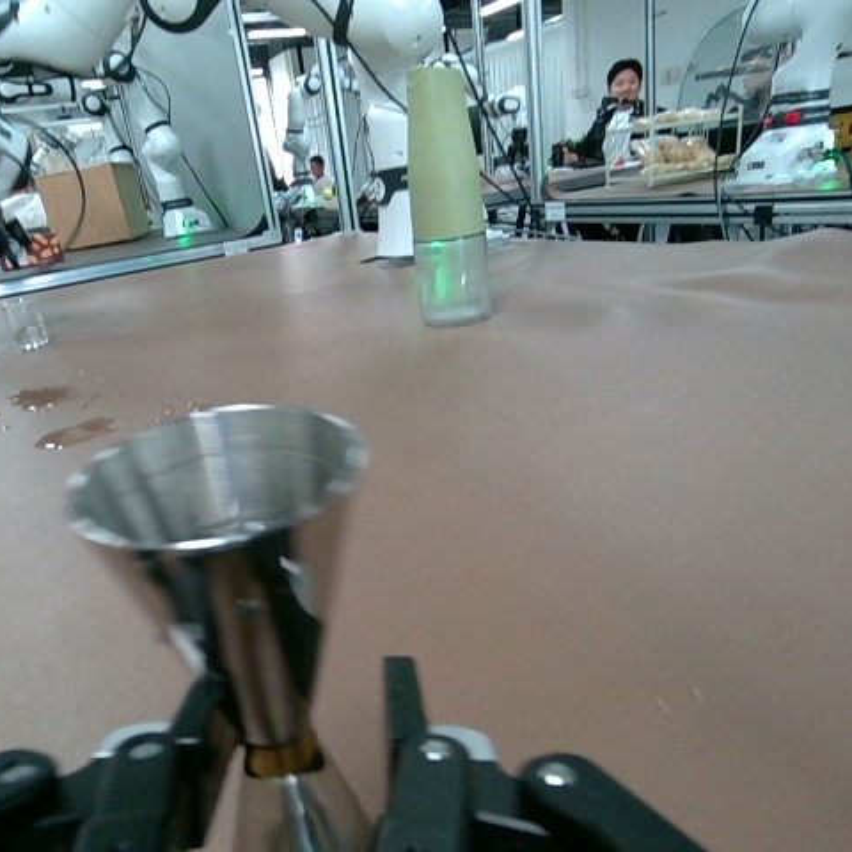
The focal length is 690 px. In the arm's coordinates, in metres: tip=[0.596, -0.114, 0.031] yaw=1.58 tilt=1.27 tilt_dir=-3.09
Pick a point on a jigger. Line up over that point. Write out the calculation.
Jigger: at (229, 496)
Spot straight below the gripper: (308, 693)
Offset right in the image ≈ -0.005 m
Offset up in the image ≈ -0.004 m
Image right, in the arm's axes = (cos(yaw), sin(yaw)) = (cos(1.58), sin(1.58)) = (-0.009, 1.000)
Image up, in the arm's axes = (-sin(yaw), cos(yaw)) = (-1.000, -0.009)
Move = offset right × image right + offset up × image up = -0.005 × (-0.009, 1.000) + (-0.004) × (-1.000, -0.009) = (0.004, -0.005) m
Target = tip + move = (0.596, -0.114) + (0.004, -0.005) = (0.600, -0.119) m
Distance to move = √(0.004² + (-0.005)²) = 0.006 m
Lined up already (within 0.02 m)? 0.006 < 0.02, so yes
